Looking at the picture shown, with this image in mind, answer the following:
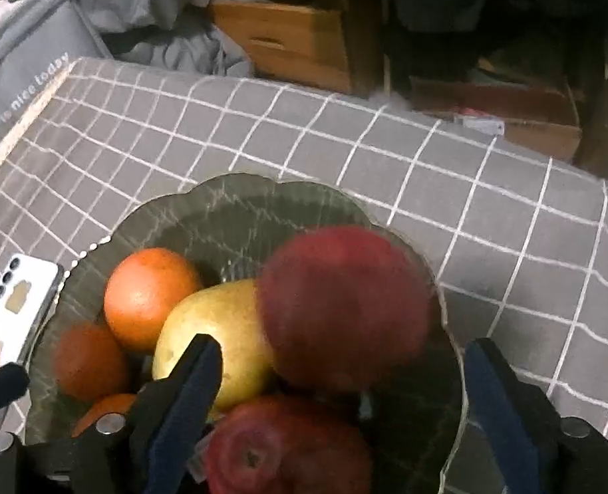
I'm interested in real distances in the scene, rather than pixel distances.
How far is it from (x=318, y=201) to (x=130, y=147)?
222mm

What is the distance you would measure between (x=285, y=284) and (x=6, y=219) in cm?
35.5

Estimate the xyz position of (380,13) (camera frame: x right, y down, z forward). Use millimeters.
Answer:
(133, -432, 662)

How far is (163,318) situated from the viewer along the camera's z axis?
0.665 ft

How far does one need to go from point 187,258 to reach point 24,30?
41.1cm

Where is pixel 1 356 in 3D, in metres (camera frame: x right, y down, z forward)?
(-0.245, 0.087, 0.256)

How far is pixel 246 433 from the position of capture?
151 millimetres

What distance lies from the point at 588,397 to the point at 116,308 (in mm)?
245

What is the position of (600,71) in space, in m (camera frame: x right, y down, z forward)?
(0.420, -0.254, 0.436)

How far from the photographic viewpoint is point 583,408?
0.494 ft

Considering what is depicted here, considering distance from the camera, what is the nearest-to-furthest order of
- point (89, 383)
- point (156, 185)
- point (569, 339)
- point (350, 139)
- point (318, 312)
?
point (318, 312)
point (569, 339)
point (89, 383)
point (350, 139)
point (156, 185)

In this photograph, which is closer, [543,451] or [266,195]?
[543,451]

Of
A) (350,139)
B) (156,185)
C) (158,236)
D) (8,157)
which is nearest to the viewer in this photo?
(158,236)

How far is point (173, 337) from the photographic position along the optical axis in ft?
0.586

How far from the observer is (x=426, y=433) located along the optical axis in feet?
0.571

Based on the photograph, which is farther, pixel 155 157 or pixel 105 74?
pixel 105 74

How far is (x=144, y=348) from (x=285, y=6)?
680mm

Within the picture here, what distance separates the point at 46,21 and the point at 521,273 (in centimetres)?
56.4

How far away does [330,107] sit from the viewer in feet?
0.929

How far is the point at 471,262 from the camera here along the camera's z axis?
0.216m

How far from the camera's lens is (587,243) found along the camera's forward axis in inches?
7.43

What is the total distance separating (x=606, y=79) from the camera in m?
0.404

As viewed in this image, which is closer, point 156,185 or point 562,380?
point 562,380
